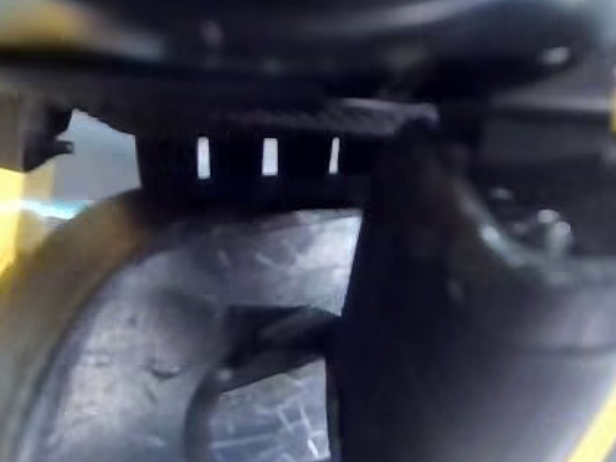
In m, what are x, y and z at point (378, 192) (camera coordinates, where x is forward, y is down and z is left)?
(0.050, -0.004, -0.008)

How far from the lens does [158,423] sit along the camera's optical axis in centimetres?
6.4

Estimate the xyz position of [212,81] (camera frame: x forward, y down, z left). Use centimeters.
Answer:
(4.5, -1.5, 1.0)

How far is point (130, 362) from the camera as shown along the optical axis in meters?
0.06

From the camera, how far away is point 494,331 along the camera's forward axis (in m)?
0.04

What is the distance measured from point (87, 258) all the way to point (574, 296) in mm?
57

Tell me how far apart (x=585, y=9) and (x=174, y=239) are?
53 millimetres

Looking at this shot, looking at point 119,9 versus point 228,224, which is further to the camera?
point 228,224

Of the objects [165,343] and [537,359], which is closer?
[537,359]

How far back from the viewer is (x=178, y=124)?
6.0 cm

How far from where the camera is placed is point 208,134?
6.6 centimetres

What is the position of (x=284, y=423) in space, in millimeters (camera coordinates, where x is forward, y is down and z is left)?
(70, 30, 4)

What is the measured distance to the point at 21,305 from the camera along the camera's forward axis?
0.06 meters

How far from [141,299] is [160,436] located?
0.072 feet

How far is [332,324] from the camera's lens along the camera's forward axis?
2.79 inches

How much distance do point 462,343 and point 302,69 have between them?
31 millimetres

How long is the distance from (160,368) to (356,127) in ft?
0.15

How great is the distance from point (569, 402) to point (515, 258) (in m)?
0.02

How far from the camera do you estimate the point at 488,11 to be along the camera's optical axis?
0.134 ft

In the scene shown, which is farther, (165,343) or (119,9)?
(165,343)

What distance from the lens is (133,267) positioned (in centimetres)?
5.8
